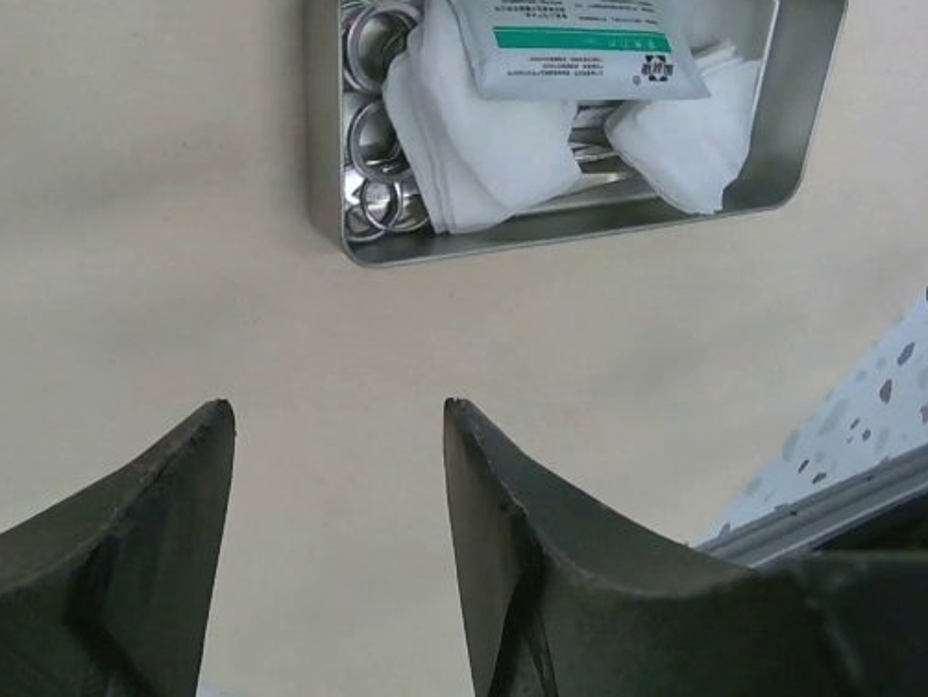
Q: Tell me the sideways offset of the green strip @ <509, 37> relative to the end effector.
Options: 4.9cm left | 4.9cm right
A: 4.9cm right
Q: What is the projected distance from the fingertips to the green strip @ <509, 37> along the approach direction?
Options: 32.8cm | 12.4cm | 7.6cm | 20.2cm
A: 12.4cm
